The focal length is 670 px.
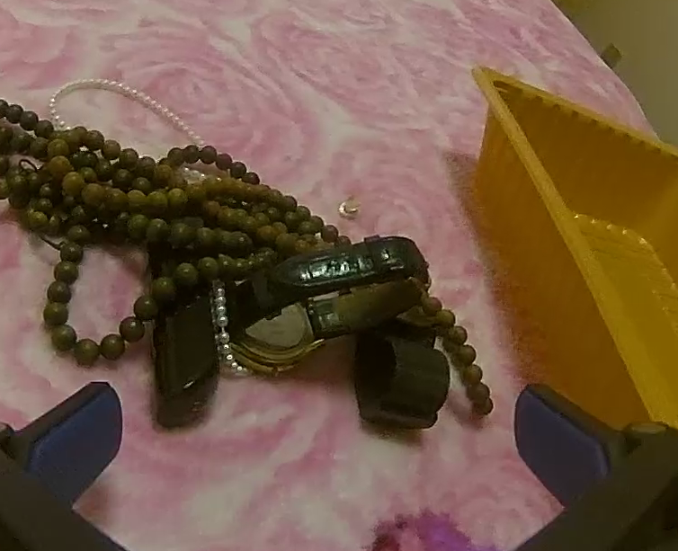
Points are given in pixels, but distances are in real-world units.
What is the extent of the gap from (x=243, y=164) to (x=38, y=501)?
0.24m

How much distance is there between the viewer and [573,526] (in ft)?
0.24

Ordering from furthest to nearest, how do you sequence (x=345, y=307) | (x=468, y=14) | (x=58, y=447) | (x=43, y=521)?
(x=468, y=14), (x=345, y=307), (x=58, y=447), (x=43, y=521)

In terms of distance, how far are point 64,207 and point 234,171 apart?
8.8 cm

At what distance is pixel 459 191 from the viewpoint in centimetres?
38.1

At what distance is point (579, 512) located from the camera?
75 millimetres

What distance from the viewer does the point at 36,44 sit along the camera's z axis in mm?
290

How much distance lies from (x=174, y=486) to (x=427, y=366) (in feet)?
0.31

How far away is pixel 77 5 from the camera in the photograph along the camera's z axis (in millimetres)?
332

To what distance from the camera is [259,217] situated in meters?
0.26

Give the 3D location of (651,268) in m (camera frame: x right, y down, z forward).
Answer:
(0.215, -0.002, 0.427)

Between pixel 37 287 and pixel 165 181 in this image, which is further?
pixel 165 181

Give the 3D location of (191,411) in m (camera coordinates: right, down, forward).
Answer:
(-0.043, 0.041, 0.193)

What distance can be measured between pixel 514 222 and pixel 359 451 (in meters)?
0.17

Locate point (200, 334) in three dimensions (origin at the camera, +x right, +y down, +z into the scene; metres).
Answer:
(-0.043, 0.018, 0.204)

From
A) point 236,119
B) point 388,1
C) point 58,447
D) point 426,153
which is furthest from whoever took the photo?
point 388,1

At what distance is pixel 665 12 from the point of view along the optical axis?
1.73m

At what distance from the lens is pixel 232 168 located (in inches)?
11.28

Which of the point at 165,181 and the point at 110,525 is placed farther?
the point at 165,181

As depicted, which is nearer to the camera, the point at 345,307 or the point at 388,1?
the point at 345,307

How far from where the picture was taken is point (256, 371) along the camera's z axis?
8.82 inches

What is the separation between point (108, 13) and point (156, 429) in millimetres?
257

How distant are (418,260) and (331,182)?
119 millimetres
